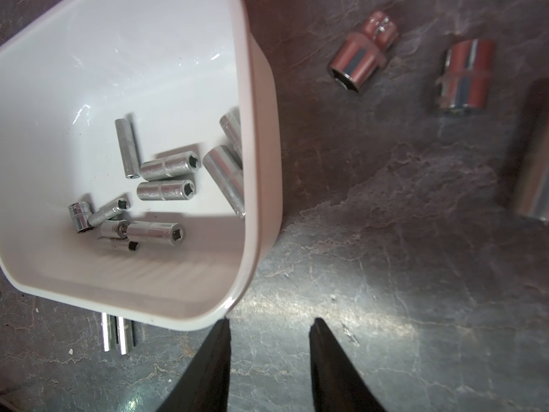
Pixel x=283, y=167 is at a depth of 0.152 m.
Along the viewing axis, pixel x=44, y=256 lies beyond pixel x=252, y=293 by 0.029 m.
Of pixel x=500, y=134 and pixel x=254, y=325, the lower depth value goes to pixel x=500, y=134.
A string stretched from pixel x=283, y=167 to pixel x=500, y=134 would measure 0.108 m.
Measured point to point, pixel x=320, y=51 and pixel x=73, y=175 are 0.259 m apart.
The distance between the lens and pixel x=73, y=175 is 0.230 m.
